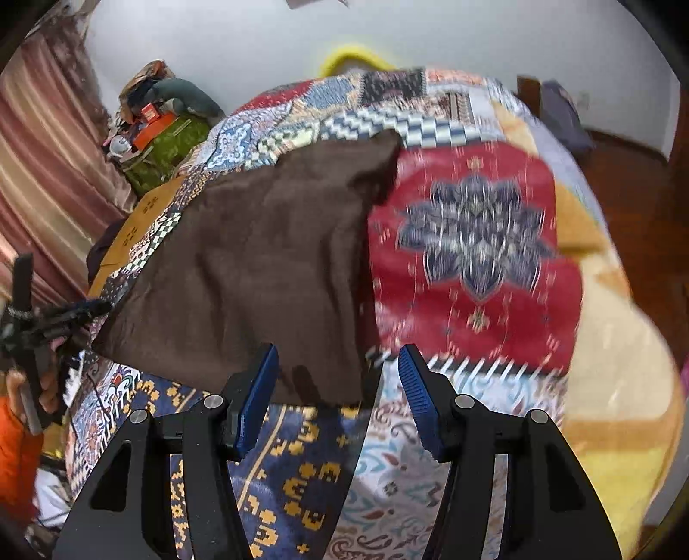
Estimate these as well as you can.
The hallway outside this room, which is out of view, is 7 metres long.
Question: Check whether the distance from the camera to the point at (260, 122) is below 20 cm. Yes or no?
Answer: no

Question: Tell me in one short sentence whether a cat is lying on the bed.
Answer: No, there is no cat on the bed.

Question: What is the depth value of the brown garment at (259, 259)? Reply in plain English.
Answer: Estimated at 19.5 cm.

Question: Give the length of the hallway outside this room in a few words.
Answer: 7 metres

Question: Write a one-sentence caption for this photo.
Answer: A robot gripper reaches toward a dark brown cloth spread over a colourful patchwork cover.

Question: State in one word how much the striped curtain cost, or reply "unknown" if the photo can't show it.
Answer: Unknown

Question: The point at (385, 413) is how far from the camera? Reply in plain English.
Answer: I'd say 13.9 cm.

